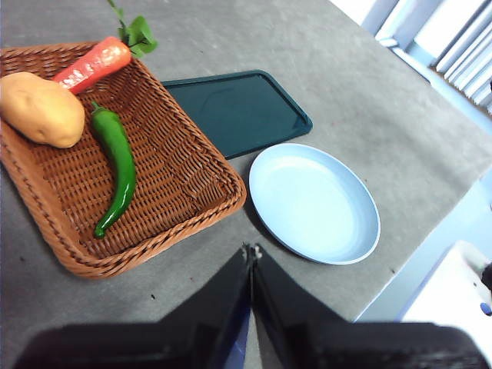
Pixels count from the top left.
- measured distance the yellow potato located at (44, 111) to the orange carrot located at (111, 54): 119mm
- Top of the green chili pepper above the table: 45mm
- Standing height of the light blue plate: 20mm
